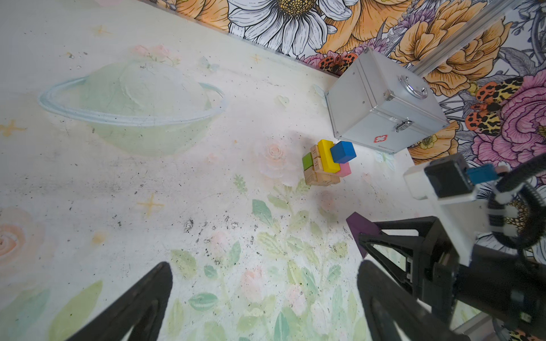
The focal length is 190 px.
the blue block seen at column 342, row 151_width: 4.0 cm
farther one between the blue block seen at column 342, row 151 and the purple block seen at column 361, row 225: the blue block
